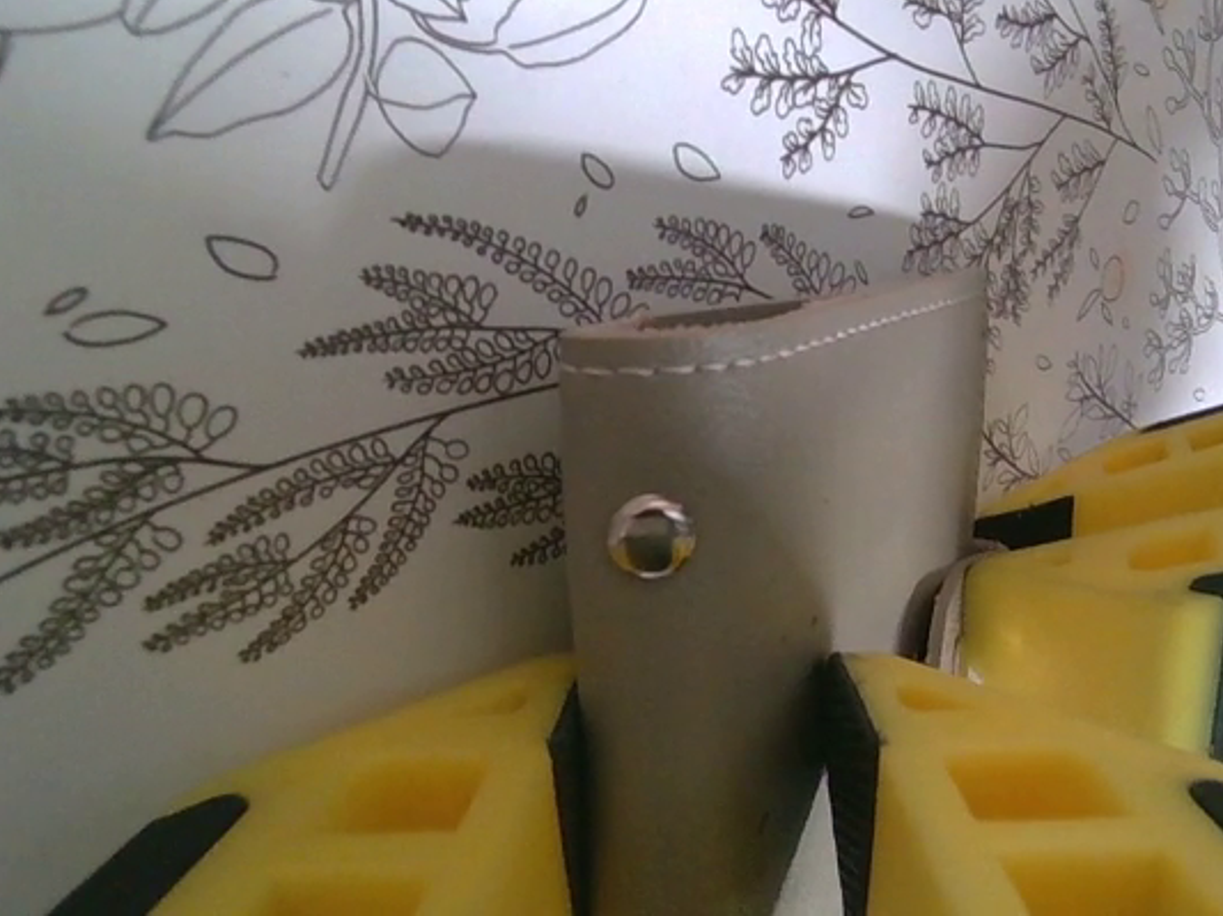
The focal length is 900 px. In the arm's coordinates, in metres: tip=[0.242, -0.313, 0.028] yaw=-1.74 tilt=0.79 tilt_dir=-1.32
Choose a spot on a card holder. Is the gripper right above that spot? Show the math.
Card holder: pixel (783, 506)
Where the gripper would land: (715, 693)
Error right in the image ≈ -0.002 m
Error up in the image ≈ 0.024 m
Image right, in the arm's axes = (cos(yaw), sin(yaw)) = (cos(-1.74), sin(-1.74)) = (-0.168, -0.986)
Image up, in the arm's axes = (-sin(yaw), cos(yaw)) = (0.986, -0.168)
Move = error right × image right + error up × image up = -0.002 × (-0.168, -0.986) + 0.024 × (0.986, -0.168) = (0.024, -0.002) m
Target = tip + move = (0.242, -0.313) + (0.024, -0.002) = (0.266, -0.315) m
Distance to move = √(0.024² + (-0.002)²) = 0.024 m
Lined up (within 0.02 m)? 0.024 ≥ 0.02, so no
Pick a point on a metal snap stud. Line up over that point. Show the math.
Metal snap stud: pixel (650, 538)
Where the gripper would land: (715, 693)
Error right in the image ≈ -0.016 m
Error up in the image ≈ 0.024 m
Image right, in the arm's axes = (cos(yaw), sin(yaw)) = (cos(-1.74), sin(-1.74)) = (-0.168, -0.986)
Image up, in the arm's axes = (-sin(yaw), cos(yaw)) = (0.986, -0.168)
Move = error right × image right + error up × image up = -0.016 × (-0.168, -0.986) + 0.024 × (0.986, -0.168) = (0.026, 0.012) m
Target = tip + move = (0.242, -0.313) + (0.026, 0.012) = (0.268, -0.301) m
Distance to move = √(0.026² + 0.012²) = 0.029 m
Lined up to begin with (within 0.02 m)? 0.029 ≥ 0.02, so no
